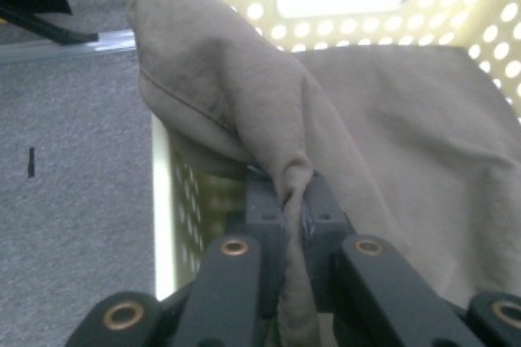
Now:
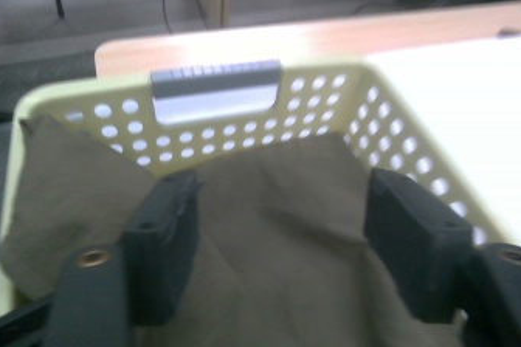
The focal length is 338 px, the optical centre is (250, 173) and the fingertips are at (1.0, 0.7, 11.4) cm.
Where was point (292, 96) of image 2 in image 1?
out of view
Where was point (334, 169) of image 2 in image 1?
[459, 80]
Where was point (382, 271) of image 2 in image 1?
[511, 186]
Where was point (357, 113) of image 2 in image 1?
[497, 18]
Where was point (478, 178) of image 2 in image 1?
out of view
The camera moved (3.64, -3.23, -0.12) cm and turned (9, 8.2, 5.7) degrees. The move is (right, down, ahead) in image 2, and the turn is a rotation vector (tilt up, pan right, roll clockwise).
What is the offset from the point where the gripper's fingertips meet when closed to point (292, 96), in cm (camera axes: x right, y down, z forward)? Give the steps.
In image 1: out of view, so can't triangulate
Depth ≈ 22.5 cm
Right of the camera = (x - centre x) · depth / focal length = (292 - 250) · 22.5 / 338 = 2.8 cm
Down from the camera = (y - centre y) · depth / focal length = (96 - 173) · 22.5 / 338 = -5.1 cm
Offset = (right, down, depth) - fingertips = (2.8, -5.1, 22.5) - (1.0, 0.7, 11.4) = (1.8, -5.8, 11.1) cm
Between the fingers? no
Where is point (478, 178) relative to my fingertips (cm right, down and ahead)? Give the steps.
In image 1: out of view, so can't triangulate
Depth ≈ 28.1 cm
Right of the camera ≈ 19.2 cm
Down from the camera ≈ 0.4 cm
Offset = (right, down, depth) - fingertips = (19.2, 0.4, 28.1) - (1.0, 0.7, 11.4) = (18.2, -0.3, 16.7) cm
Between the fingers? no
